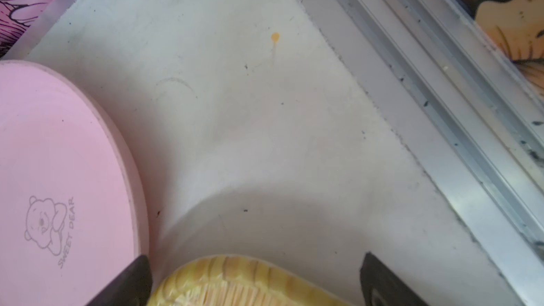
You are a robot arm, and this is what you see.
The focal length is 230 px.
<question>After the wrist spins the camera 360 degrees about its viewing axis, where does the pink plate near (39,230) appear, right or left?
[A] right
[B] left</question>
<answer>B</answer>
<question>The pink plate near (39,230) never gets reached by a sideways scan starting at the image centre if the scan goes which way, right or left?
[A] left
[B] right</question>
<answer>B</answer>
